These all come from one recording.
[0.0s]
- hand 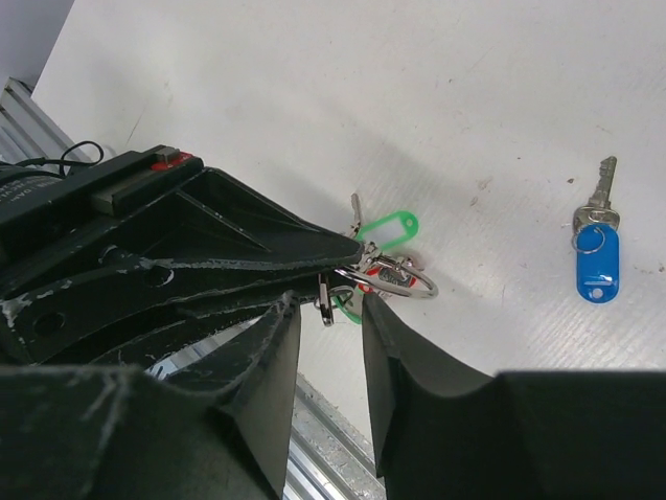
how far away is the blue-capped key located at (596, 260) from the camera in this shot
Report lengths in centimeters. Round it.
In this image, the depth of the blue-capped key located at (596, 260) is roughly 25 cm.
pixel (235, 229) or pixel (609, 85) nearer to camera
Between pixel (235, 229) and pixel (609, 85), the lens is nearest to pixel (235, 229).
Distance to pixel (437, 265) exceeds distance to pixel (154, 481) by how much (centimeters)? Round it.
Depth-wise, pixel (437, 265) exceeds pixel (154, 481) by 26 cm.
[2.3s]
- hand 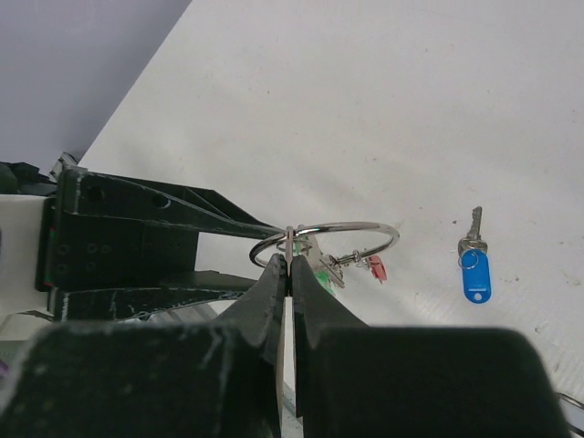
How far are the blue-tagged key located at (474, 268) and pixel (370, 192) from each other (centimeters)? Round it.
The distance separating the blue-tagged key located at (474, 268) and pixel (370, 192) is roughly 13 cm.
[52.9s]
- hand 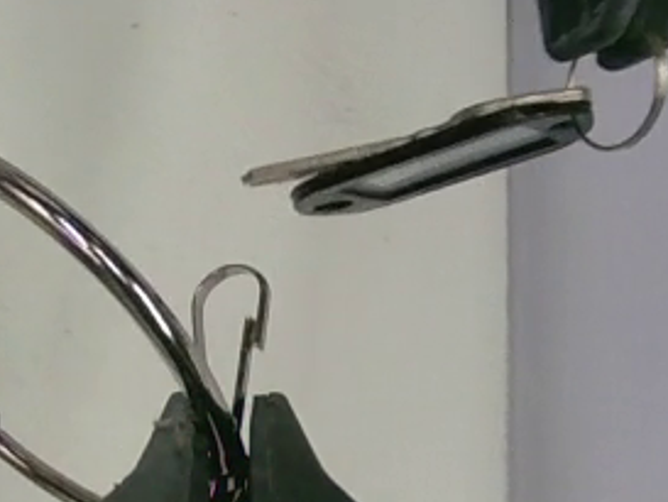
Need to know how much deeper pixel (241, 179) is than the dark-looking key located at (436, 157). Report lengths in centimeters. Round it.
Compared with the dark-looking key located at (436, 157), pixel (241, 179) is farther from the lens by 47 cm.
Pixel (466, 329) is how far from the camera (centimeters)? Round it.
The depth at pixel (466, 329) is 80 cm.
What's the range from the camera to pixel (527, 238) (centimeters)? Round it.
The camera is separated from pixel (527, 238) by 89 cm.
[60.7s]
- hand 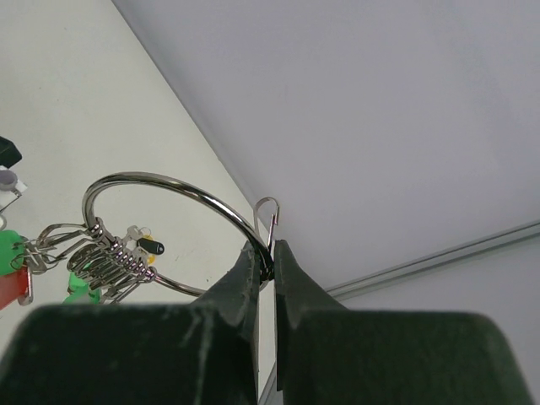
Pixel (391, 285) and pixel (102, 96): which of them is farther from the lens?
Comparing how far pixel (391, 285) and pixel (102, 96) are from the camera, the farther is pixel (391, 285).
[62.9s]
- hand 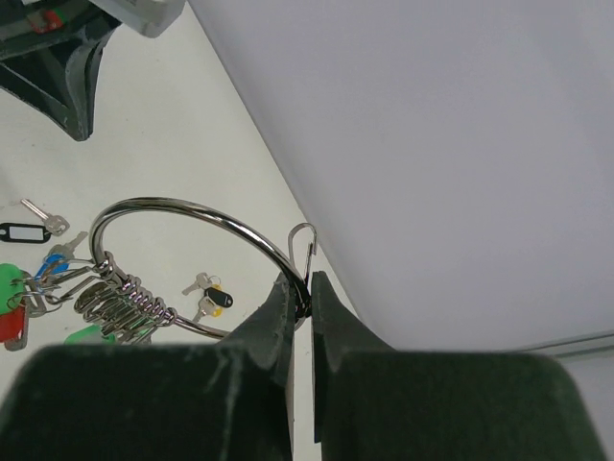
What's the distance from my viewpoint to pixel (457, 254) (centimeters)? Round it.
Relative to the camera, pixel (457, 254) sits at a depth of 72 cm.
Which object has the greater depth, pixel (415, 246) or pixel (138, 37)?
Of pixel (415, 246) and pixel (138, 37), the one farther from the camera is pixel (415, 246).
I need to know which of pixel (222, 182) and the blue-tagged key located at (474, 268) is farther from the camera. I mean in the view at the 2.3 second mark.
Of pixel (222, 182) and the blue-tagged key located at (474, 268), the one sitting further away is pixel (222, 182).
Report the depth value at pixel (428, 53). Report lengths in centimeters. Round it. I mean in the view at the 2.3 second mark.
The distance from the camera to pixel (428, 53) is 41 cm.
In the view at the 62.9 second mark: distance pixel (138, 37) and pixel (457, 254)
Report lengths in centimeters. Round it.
Pixel (138, 37) and pixel (457, 254) are 70 cm apart.
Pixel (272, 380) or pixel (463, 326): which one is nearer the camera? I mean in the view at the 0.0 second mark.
Checking pixel (272, 380) against pixel (463, 326), the one with less depth is pixel (272, 380).
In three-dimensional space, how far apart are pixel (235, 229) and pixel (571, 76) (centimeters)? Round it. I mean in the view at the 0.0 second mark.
The Euclidean distance from pixel (235, 229) to pixel (571, 76) measures 24 cm.
